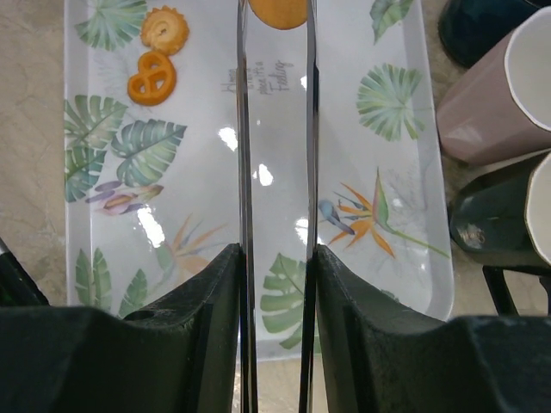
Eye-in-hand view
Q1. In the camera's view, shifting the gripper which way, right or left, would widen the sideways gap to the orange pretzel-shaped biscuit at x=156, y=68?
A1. right

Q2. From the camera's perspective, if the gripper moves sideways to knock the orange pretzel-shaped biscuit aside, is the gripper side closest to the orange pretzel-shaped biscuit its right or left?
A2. left

